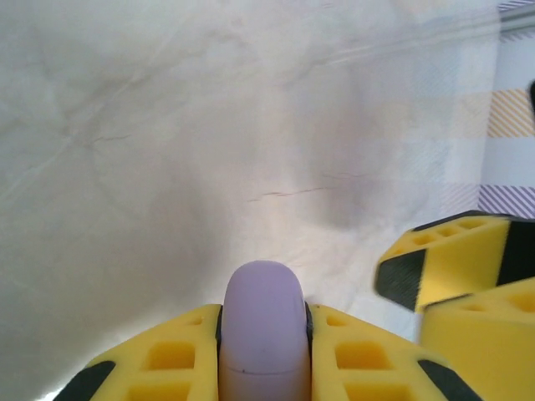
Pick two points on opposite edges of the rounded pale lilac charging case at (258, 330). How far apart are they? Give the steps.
True size ≈ 1.8 cm
Endpoints: (221, 330), (307, 330)
Size in the image = 307 − 221 = 86 px
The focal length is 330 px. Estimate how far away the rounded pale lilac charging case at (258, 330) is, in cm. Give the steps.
Depth = focal length × true size ÷ size in the image = 330 × 1.8 ÷ 86 = 6.9 cm
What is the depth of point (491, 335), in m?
0.087
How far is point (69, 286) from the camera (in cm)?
8.1
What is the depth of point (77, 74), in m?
0.078
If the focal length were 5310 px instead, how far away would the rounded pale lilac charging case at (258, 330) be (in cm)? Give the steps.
Depth = focal length × true size ÷ size in the image = 5310 × 1.8 ÷ 86 = 111.1 cm
